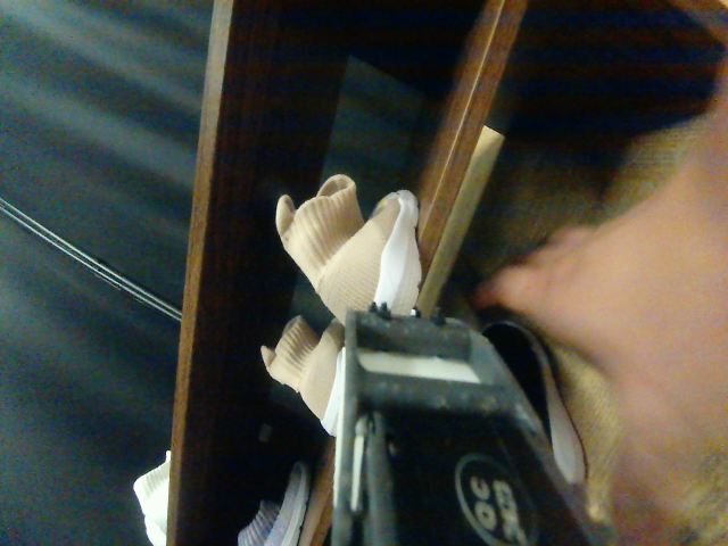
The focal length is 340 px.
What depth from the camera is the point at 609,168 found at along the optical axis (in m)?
0.216

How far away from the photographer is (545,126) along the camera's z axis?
0.290 meters

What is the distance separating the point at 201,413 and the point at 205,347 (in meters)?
0.060

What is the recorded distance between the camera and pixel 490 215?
0.366 metres

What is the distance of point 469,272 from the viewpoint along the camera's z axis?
37.4 cm

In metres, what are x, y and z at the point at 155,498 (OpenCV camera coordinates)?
(-0.168, 0.232, 0.316)

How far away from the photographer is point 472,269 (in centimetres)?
37.0

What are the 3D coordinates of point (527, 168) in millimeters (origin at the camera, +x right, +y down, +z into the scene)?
(178, -74, 318)

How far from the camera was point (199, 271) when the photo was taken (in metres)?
0.188

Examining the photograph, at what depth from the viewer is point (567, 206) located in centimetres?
24.8

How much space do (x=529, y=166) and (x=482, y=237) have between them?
8.5 cm

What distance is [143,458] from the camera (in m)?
0.515

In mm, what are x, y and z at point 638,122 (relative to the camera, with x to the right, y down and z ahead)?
(180, -75, 201)

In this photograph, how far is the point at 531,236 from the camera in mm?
278
